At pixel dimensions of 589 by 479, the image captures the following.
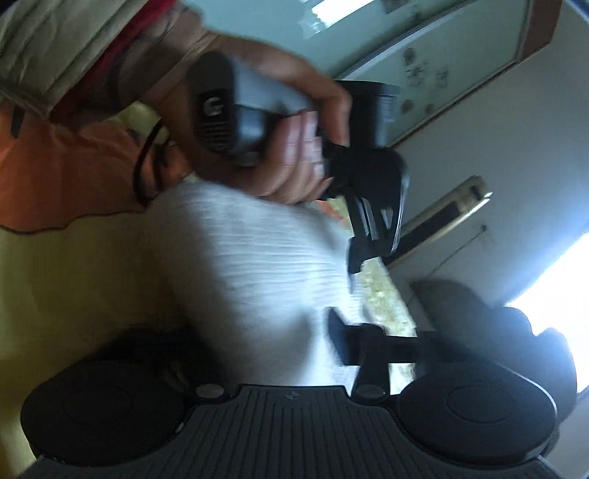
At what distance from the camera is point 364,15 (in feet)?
2.09

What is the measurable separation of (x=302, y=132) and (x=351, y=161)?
0.07 metres

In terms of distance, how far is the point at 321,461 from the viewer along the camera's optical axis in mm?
37

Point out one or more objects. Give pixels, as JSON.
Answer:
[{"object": "cream-white ribbed knit garment", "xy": [254, 280]}]

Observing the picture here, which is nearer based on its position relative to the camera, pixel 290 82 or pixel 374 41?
pixel 290 82

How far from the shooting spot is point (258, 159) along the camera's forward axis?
13.0 centimetres

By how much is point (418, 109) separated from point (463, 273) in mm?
956

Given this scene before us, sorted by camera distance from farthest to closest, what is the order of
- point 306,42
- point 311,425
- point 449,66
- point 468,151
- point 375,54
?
point 468,151
point 449,66
point 375,54
point 306,42
point 311,425

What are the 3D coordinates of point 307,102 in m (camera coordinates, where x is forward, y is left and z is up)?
(0.142, -0.011, 0.082)

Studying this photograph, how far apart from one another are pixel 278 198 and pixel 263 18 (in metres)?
0.72

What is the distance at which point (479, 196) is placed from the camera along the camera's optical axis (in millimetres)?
921

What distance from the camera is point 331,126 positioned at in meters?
0.15

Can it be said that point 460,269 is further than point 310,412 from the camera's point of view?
Yes

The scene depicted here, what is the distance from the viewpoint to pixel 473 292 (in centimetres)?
129.1

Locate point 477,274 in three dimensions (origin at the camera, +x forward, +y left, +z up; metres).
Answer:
(1.293, -1.070, -0.161)

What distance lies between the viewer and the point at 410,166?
1502 mm

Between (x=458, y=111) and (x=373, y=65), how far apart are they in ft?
3.06

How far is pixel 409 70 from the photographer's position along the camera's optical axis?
3.071 ft
